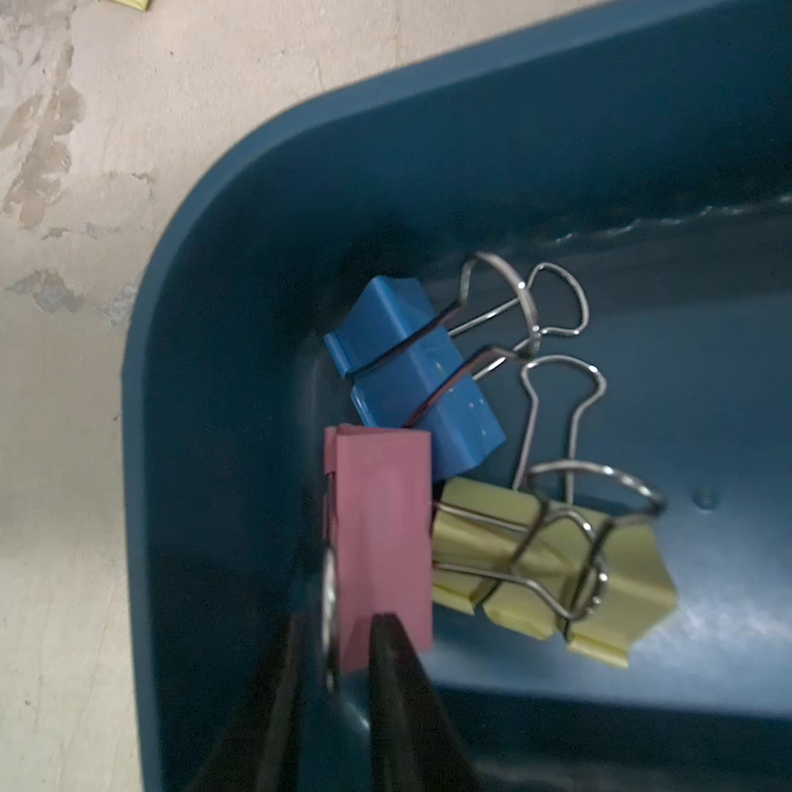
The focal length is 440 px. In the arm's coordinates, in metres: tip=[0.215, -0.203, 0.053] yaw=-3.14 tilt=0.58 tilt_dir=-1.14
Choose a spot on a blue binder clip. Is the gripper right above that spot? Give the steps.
Blue binder clip: pixel (393, 350)
Where the gripper would land: (340, 634)
Gap right in the image ≈ 0.009 m
Gap up in the image ≈ 0.058 m
Image right, in the arm's axes = (cos(yaw), sin(yaw)) = (cos(-3.14), sin(-3.14)) = (-1.000, -0.002)
Image up, in the arm's axes = (-sin(yaw), cos(yaw)) = (0.002, -1.000)
Move = gap right · image right + gap up · image up = 0.009 · (-1.000, -0.002) + 0.058 · (0.002, -1.000) = (-0.009, -0.058) m
Goal = tip + move = (0.215, -0.203) + (-0.009, -0.058) = (0.206, -0.261) m
Length of the move = √((-0.009)² + (-0.058)²) = 0.059 m
Lined up (within 0.02 m)? 0.059 ≥ 0.02, so no
